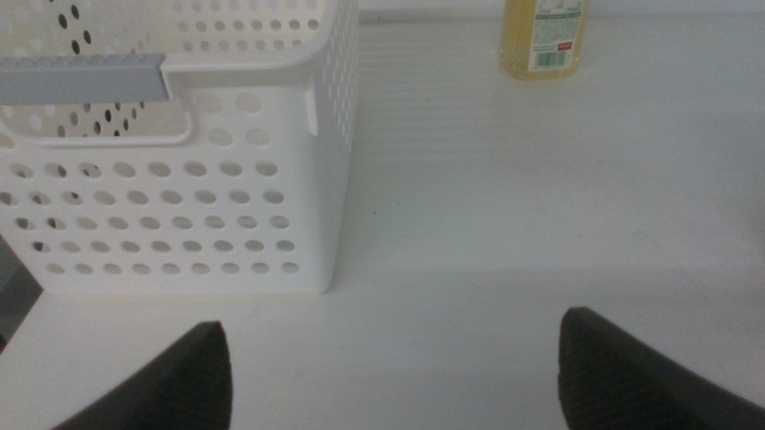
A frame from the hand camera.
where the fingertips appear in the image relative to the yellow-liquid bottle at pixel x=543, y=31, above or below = Below
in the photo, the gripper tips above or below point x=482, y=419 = Above
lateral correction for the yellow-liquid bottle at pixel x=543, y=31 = Right 12.8 cm
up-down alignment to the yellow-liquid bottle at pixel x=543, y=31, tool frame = Up 5.3 cm
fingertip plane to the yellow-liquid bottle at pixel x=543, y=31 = 36.9 cm
